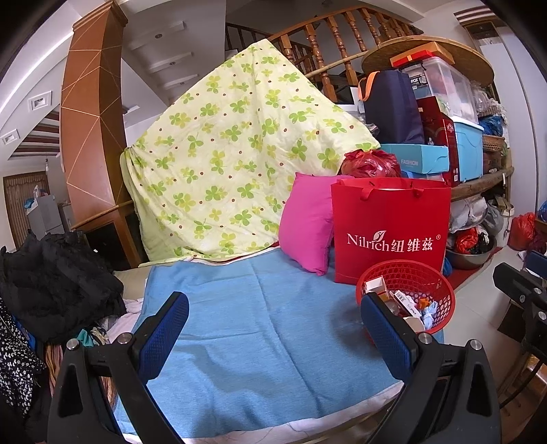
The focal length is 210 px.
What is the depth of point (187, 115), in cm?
112.2
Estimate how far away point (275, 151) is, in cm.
103.2
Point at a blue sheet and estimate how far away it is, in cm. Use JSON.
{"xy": [272, 346], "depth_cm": 48.4}
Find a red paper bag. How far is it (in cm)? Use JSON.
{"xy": [384, 218], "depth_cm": 47.7}
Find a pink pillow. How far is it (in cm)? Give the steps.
Location: (306, 232)
Endpoints: (298, 263), (322, 176)
Size in pixels = sqrt((322 - 298)^2 + (263 - 176)^2) = 90 px
Actual size: about 36.3 cm
Depth = focal length * actual size / size in pixels = 210 * 36.3 / 90 = 84.7 cm
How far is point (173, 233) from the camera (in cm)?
122.4
